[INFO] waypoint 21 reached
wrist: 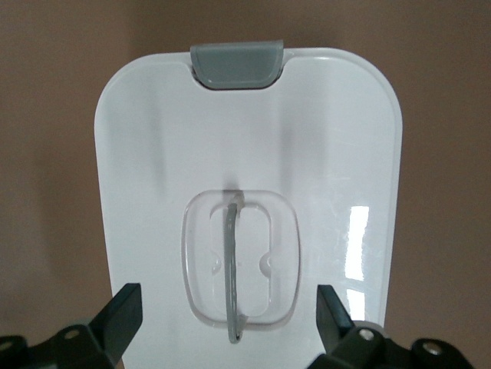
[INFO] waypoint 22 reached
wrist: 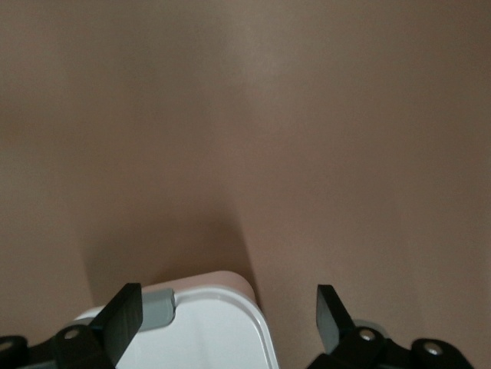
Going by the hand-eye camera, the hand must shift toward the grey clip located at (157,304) down.
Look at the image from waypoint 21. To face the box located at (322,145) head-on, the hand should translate 6.4 cm to the right and 8.8 cm up.
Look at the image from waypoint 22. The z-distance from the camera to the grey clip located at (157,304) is 29.2 cm.
